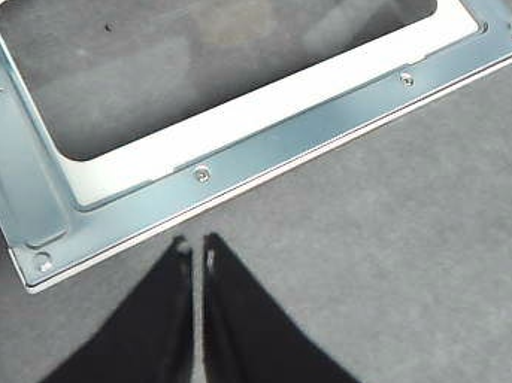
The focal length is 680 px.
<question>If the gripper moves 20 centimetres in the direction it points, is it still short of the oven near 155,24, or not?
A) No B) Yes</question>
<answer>B)</answer>
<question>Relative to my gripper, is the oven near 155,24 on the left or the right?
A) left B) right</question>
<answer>A)</answer>
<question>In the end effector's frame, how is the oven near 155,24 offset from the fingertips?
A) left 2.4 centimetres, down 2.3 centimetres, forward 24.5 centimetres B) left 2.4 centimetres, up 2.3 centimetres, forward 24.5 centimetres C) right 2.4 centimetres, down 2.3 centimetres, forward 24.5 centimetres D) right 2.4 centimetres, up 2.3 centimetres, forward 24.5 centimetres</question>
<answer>A)</answer>
